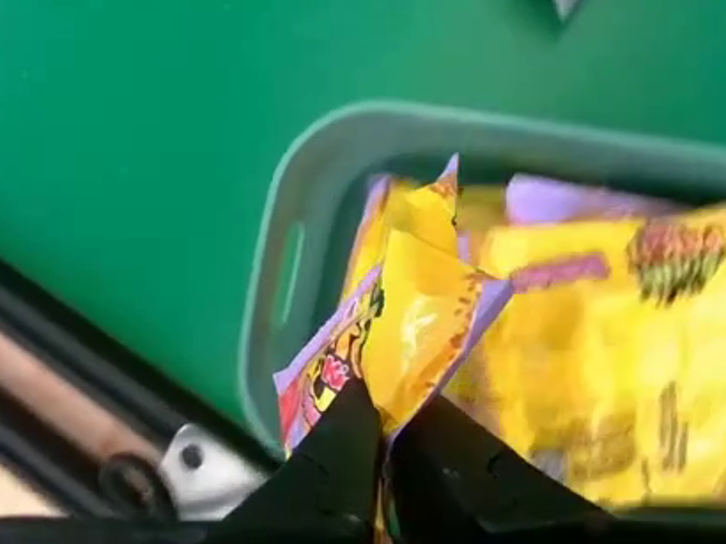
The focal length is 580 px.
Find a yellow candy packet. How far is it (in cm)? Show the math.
Location: (633, 397)
Opposite edges: (632, 220), (632, 504)
Apparent span = 504 - 220 = 284 px
Physical span: about 7.5 cm
Distance from the camera = focal length * physical span / apparent span = 580 * 7.5 / 284 = 15.3 cm
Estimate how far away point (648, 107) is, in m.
0.185
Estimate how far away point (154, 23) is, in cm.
22.9
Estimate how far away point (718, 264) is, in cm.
14.5
